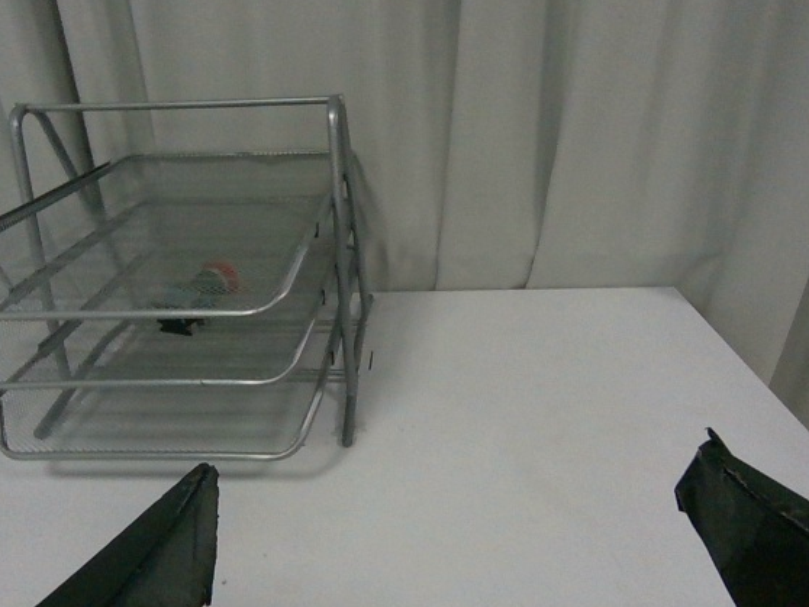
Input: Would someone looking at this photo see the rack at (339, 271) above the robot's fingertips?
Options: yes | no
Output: yes
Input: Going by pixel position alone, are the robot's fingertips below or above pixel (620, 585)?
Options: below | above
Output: above
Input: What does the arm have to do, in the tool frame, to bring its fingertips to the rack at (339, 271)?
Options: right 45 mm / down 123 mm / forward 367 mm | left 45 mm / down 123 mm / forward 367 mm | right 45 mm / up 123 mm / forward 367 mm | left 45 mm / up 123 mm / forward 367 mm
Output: left 45 mm / down 123 mm / forward 367 mm
